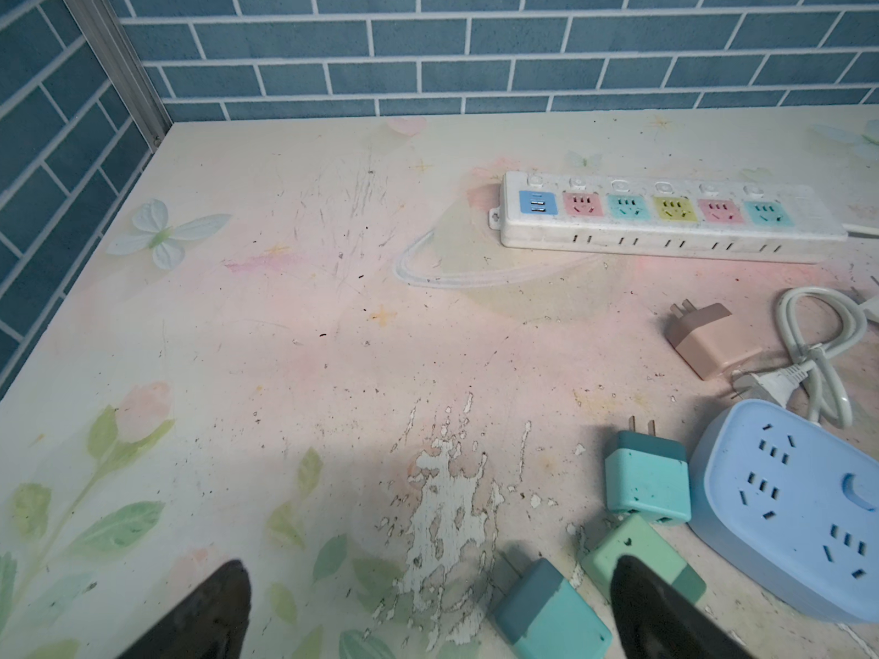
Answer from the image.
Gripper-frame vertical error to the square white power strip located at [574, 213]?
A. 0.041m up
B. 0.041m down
A
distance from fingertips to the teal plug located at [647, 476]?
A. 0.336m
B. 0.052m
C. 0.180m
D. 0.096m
C
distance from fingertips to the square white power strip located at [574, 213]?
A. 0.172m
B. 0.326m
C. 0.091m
B
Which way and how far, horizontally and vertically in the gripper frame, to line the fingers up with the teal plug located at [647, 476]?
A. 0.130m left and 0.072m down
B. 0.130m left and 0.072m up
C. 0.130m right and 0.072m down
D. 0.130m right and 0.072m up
C
